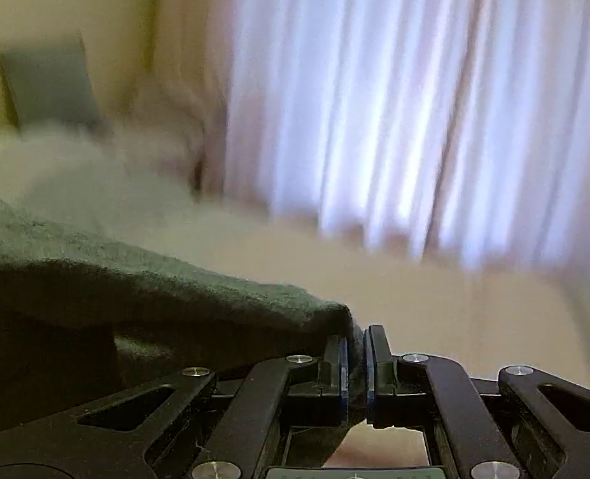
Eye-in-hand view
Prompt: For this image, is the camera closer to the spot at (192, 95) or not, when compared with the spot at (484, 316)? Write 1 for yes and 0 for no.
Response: 0

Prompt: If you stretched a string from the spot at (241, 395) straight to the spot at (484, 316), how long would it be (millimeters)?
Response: 999

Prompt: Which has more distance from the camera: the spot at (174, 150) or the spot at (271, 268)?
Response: spot at (174, 150)

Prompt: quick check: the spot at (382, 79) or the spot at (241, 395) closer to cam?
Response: spot at (241, 395)

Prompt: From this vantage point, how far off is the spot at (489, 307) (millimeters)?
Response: 1020

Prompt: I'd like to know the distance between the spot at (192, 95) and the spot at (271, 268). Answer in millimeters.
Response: 1097

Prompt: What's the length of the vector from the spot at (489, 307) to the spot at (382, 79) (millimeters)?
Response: 960

